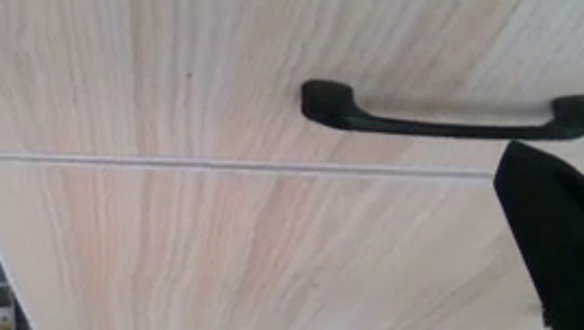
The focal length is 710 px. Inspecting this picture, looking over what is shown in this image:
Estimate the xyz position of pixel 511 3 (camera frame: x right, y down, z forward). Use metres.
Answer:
(0.074, -0.055, 0.265)

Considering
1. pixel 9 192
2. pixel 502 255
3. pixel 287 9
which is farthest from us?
pixel 502 255

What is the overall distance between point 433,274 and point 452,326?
0.130 metres

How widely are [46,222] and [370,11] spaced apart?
225 mm

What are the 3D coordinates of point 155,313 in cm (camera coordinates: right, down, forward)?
(-10.4, 11.4, 54.5)

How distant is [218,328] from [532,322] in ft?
0.809

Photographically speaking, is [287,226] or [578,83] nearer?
[578,83]

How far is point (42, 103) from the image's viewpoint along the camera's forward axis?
293 millimetres

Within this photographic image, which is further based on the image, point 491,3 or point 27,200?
point 27,200

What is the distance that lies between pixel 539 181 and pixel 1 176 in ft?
0.926

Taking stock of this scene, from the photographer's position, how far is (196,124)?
1.037ft

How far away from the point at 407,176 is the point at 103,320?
29.3cm

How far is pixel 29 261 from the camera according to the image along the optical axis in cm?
43.8

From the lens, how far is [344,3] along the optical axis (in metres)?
0.257

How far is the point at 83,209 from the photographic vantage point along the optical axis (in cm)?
38.1

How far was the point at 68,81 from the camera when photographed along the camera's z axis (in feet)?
0.923

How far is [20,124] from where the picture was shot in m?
0.305

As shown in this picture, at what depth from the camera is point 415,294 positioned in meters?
0.531

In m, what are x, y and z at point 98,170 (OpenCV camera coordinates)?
(-0.094, 0.003, 0.345)

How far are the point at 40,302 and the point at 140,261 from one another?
111mm

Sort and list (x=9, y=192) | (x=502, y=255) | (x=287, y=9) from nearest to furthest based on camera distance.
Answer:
1. (x=287, y=9)
2. (x=9, y=192)
3. (x=502, y=255)

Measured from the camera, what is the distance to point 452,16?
0.880 ft

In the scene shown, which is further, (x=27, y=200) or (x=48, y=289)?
(x=48, y=289)
